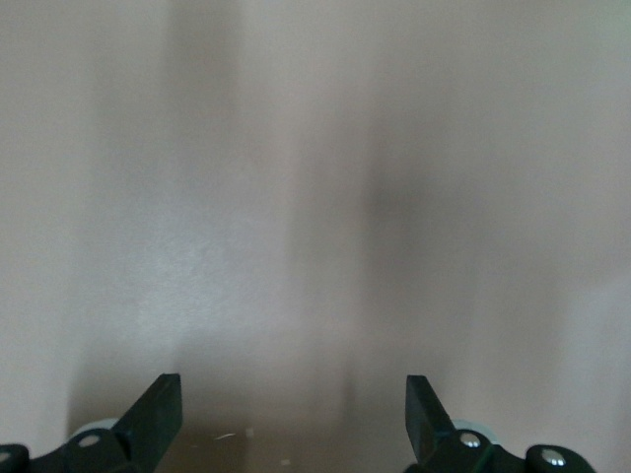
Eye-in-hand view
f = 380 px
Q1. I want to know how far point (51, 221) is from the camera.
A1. Approximately 34.9 cm

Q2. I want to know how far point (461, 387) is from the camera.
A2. Approximately 39.1 cm

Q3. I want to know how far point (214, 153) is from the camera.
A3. Approximately 35.9 cm

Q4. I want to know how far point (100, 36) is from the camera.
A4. Approximately 34.4 cm

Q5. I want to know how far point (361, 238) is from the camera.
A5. Approximately 37.5 cm

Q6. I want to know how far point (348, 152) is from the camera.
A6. Approximately 36.9 cm

